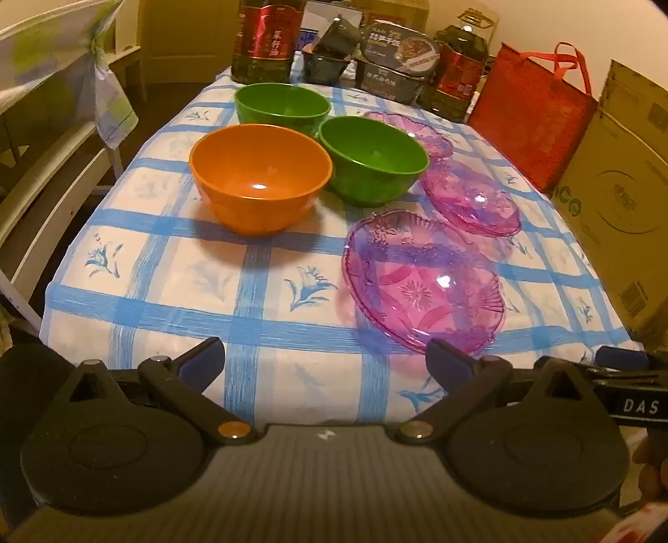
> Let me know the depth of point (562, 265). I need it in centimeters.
42.9 cm.
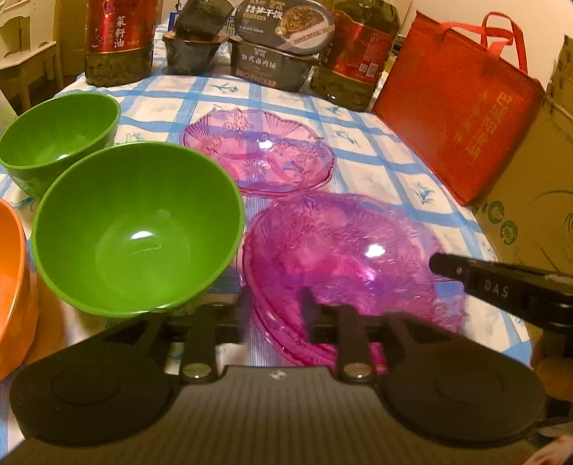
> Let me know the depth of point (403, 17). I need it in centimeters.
127.7 cm.
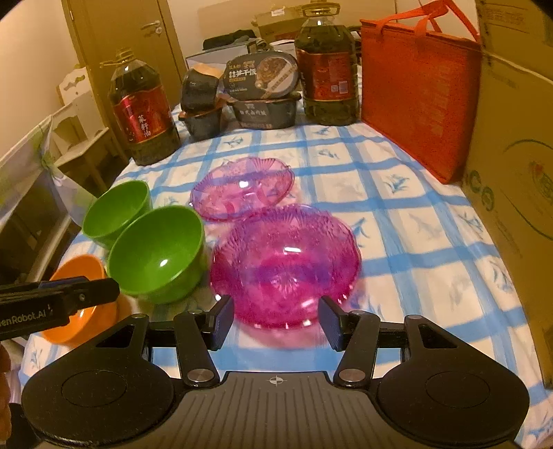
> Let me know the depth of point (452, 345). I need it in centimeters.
6.3 cm.
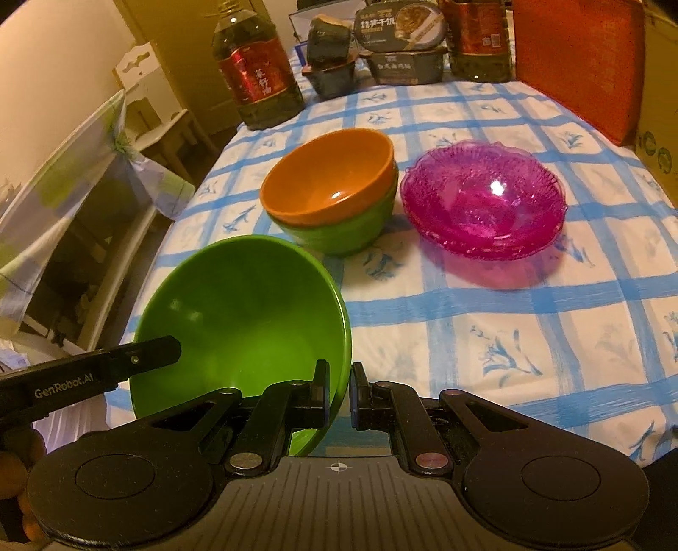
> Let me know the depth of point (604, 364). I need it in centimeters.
20.4 cm.
